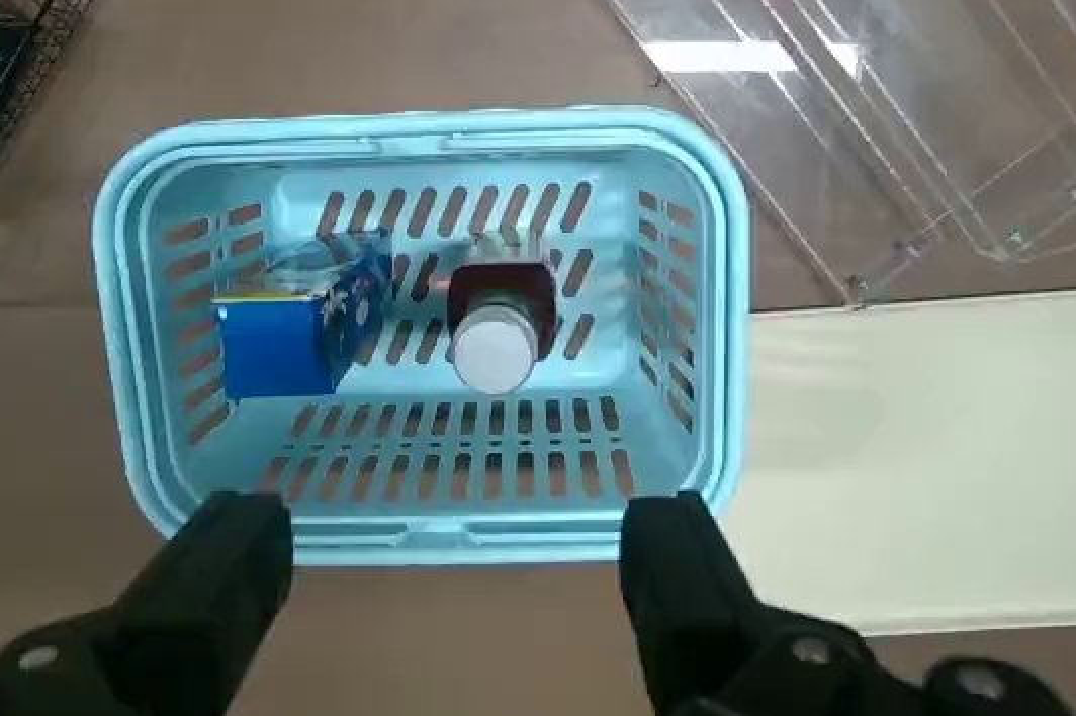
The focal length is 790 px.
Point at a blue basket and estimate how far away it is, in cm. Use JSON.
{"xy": [409, 468], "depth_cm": 47.3}
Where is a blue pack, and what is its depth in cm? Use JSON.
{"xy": [296, 326], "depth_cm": 38.7}
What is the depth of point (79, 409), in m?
0.59
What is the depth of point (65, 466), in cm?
60.5
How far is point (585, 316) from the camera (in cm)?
56.6
